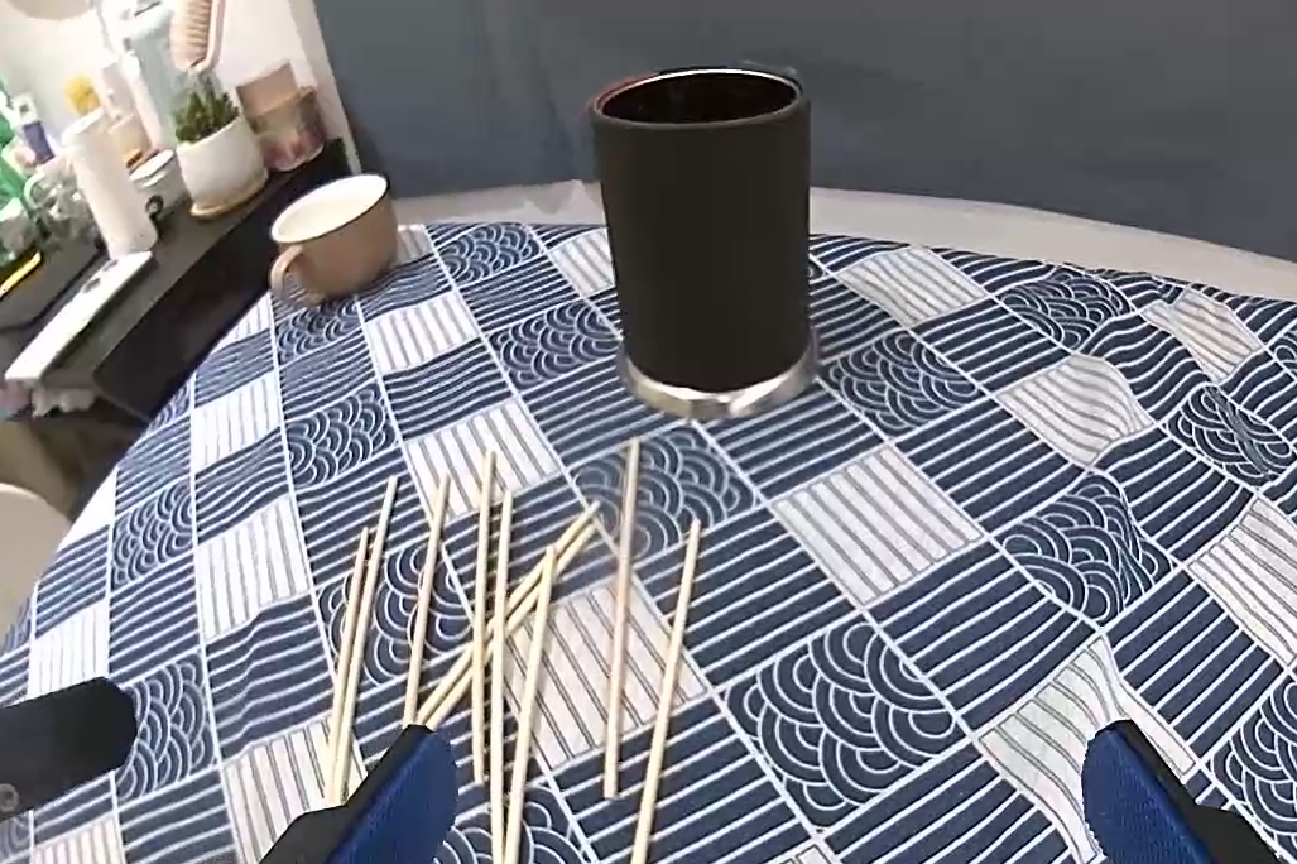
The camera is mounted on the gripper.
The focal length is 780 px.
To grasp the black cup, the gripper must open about 3.9 inches.
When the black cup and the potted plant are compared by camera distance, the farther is the potted plant.
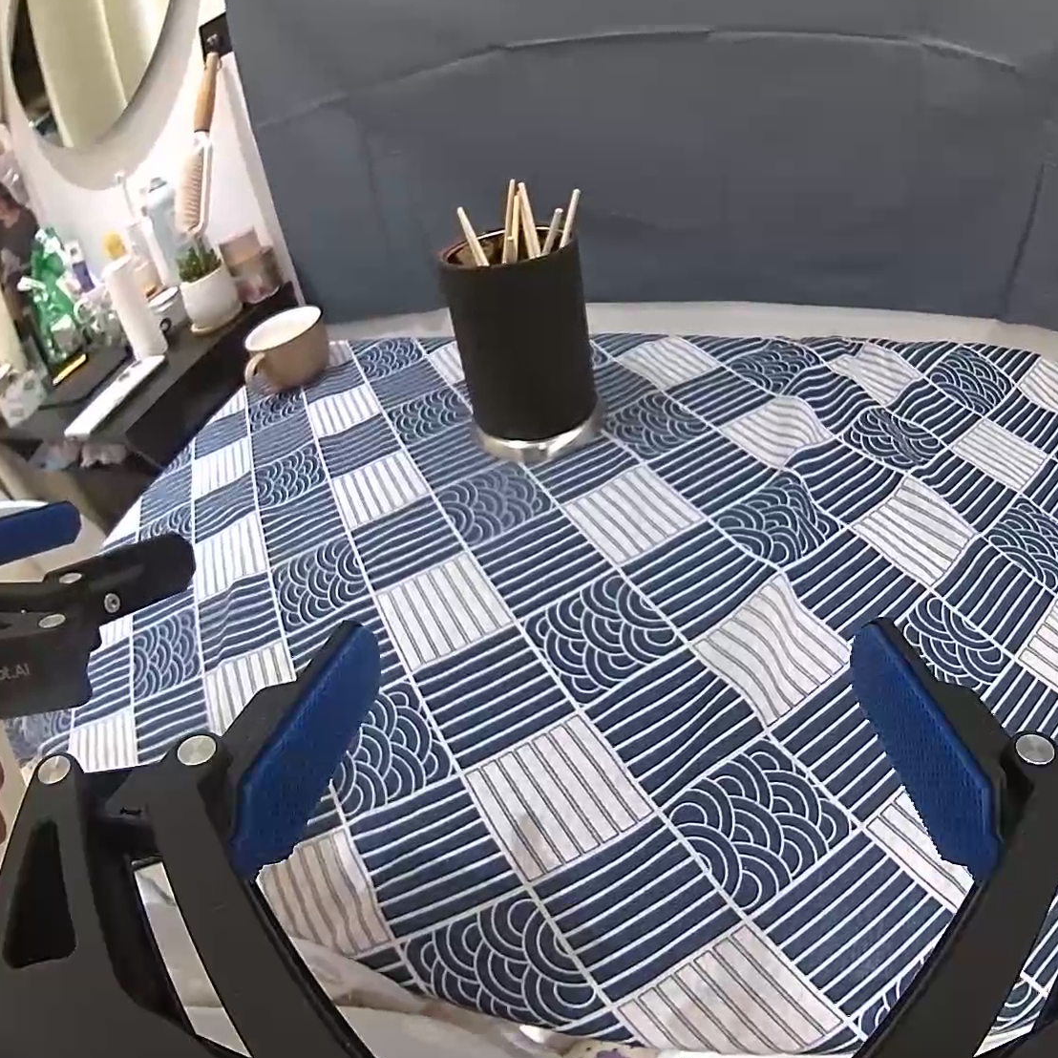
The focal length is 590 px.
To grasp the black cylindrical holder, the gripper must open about 4.0 inches.
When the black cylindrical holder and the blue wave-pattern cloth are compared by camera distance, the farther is the black cylindrical holder.
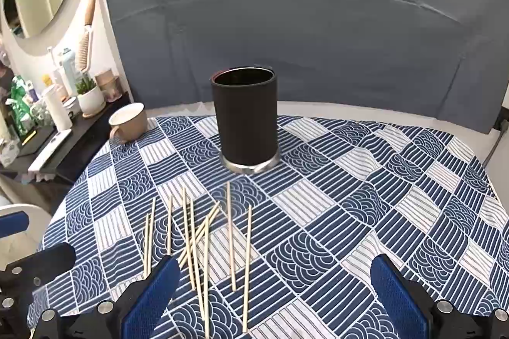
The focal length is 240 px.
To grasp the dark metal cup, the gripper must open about 3.8 inches.
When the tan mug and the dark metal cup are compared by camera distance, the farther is the tan mug.
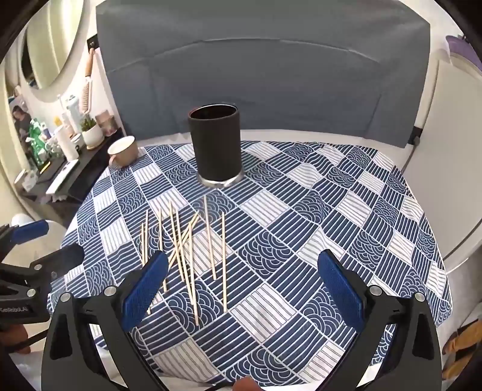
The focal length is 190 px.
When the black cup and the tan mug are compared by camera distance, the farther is the tan mug.
